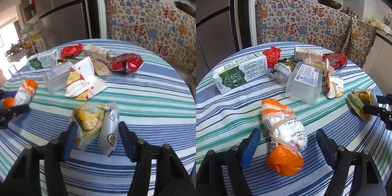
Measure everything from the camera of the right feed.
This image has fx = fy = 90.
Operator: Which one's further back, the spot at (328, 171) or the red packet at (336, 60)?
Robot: the red packet at (336, 60)
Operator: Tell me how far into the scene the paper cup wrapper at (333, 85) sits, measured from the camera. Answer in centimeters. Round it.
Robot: about 19 cm
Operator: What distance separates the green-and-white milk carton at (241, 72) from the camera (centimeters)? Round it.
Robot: about 16 cm
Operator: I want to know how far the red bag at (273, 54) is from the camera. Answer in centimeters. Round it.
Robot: about 22 cm
